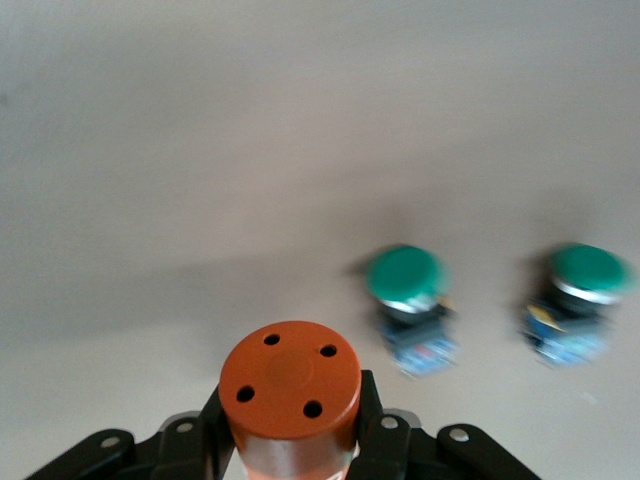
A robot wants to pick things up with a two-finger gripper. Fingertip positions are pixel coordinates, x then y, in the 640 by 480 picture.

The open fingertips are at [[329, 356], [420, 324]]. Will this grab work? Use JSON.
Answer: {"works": false, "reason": "finger_hits_object"}

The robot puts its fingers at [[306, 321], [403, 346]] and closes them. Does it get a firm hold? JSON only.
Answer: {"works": false, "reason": "finger_hits_object"}

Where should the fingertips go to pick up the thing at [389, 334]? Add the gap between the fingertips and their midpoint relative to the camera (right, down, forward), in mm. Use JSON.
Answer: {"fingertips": [[361, 323], [458, 291]], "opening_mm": 59, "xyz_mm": [51, 37, 227]}

